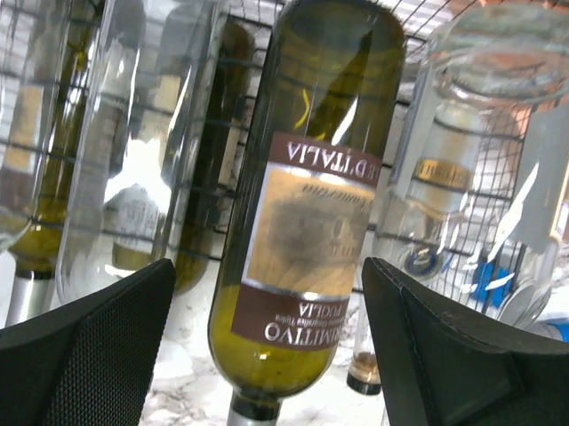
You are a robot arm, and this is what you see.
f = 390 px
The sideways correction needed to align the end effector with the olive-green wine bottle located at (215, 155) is 0.04 metres to the left.
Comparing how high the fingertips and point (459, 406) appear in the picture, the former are higher.
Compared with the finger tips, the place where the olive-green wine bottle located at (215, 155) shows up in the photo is higher.
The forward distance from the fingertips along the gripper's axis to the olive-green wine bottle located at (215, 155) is 0.13 metres.
